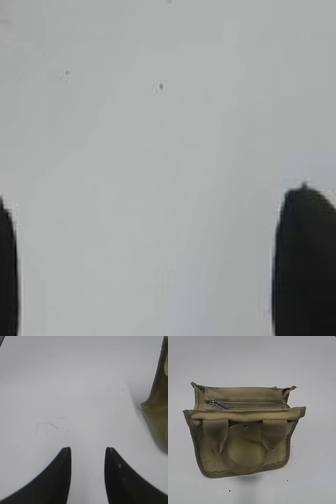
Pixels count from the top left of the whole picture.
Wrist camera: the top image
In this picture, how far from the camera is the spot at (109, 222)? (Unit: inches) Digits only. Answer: 15
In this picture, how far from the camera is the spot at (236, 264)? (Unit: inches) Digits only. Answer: 14
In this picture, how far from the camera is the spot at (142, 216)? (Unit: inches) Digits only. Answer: 15
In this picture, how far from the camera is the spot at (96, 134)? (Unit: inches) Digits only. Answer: 15
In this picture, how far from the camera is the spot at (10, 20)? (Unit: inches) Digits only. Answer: 17
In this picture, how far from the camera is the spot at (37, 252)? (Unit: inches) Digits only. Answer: 14
